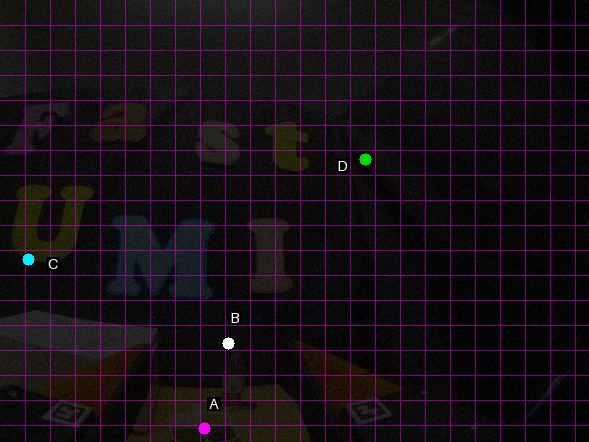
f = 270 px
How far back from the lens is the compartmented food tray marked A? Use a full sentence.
The distance between the lens and the compartmented food tray marked A is 16.0 inches.

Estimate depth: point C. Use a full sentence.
In camera coordinates, point C has a depth of 20.6 inches.

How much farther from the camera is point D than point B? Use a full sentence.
The depth of point D minus the depth of point B comes out to 12.6 inches.

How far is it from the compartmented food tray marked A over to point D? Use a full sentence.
Going straight from the compartmented food tray marked A to point D covers 46.3 inches.

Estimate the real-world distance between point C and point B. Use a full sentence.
Point C and point B are 30.3 inches apart.

